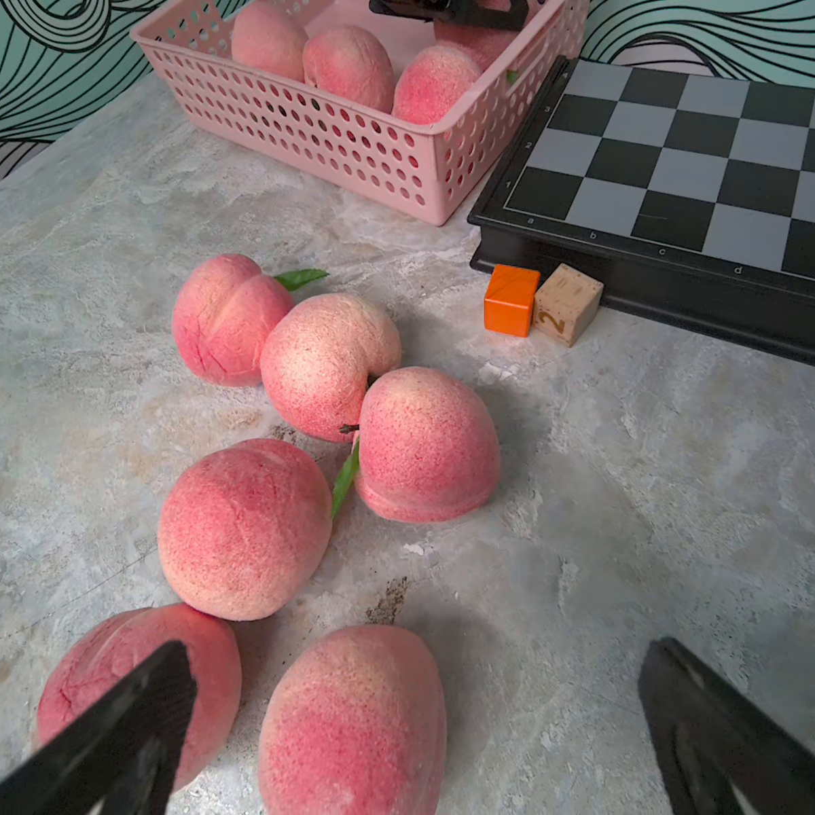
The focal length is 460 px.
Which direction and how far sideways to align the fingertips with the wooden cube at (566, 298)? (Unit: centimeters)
right 9.1 centimeters
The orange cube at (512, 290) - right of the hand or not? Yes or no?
yes
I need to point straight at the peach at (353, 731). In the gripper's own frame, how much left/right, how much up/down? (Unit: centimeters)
left 2.1 centimeters, then down 8.7 centimeters
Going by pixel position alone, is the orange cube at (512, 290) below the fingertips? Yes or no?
no
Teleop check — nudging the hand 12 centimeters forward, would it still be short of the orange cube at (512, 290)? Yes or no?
yes
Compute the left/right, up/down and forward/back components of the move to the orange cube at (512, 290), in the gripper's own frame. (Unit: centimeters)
right 6.1 centimeters, then up 2.0 centimeters, then forward 21.9 centimeters
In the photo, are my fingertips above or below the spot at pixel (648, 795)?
above
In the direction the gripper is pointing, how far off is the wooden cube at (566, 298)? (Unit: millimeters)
207 millimeters
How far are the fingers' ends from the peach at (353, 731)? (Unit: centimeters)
9.6 centimeters
